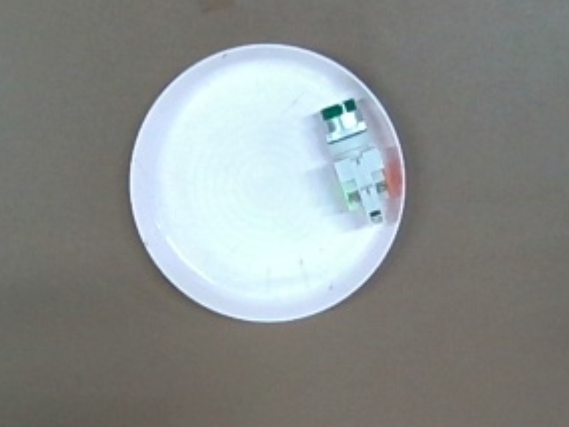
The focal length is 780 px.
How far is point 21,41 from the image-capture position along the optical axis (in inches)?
20.88

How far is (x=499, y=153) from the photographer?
1.767 feet

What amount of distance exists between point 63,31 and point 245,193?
0.162m

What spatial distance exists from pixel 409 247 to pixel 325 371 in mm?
108

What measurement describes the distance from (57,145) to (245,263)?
153 mm

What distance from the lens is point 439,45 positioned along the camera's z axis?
0.531m

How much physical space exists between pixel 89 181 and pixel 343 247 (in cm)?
18.2

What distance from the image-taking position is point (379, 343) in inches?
21.82

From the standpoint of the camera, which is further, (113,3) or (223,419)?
(223,419)

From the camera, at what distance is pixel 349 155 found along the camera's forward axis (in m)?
0.511

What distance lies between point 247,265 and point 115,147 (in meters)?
0.122

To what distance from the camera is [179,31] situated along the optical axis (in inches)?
20.86

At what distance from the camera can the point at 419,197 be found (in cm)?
54.2

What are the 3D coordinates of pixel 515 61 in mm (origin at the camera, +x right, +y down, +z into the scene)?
(153, -99, 532)

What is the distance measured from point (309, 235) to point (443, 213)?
94mm

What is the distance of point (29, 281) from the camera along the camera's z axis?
54.9 centimetres

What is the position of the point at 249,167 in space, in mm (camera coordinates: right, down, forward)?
(-24, -30, 540)

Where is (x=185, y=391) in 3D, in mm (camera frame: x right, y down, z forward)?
(-73, 131, 559)

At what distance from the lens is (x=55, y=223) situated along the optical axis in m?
0.544
